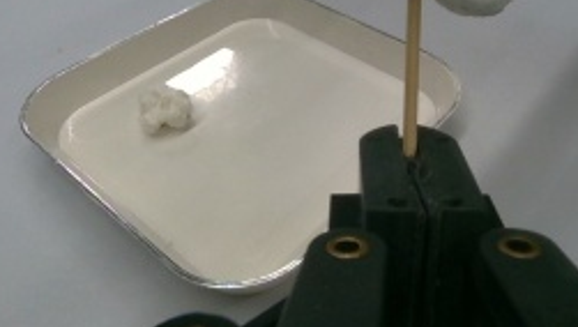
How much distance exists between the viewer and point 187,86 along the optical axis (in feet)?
0.829

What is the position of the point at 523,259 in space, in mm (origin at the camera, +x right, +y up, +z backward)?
(32, -13, -66)

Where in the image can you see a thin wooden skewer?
(411, 58)

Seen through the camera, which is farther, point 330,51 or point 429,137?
point 330,51

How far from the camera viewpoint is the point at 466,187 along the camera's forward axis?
8.2 cm

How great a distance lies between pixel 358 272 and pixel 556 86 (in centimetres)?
22.2

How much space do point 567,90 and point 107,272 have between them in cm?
22.5

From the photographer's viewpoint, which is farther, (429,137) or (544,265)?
(429,137)

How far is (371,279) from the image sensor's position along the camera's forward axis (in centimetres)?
6.5

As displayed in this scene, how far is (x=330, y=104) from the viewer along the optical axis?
23.8 cm

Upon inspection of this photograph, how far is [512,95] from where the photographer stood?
0.781ft

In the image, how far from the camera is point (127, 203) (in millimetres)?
207

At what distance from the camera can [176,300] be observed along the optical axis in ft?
0.588

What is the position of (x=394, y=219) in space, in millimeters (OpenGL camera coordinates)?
(17, -9, -78)

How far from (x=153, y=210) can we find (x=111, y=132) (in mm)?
52

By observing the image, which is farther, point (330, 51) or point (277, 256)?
point (330, 51)

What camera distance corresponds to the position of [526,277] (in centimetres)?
6.2

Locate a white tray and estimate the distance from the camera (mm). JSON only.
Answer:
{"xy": [70, 79], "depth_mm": 240}

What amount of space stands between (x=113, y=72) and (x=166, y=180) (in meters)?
0.073
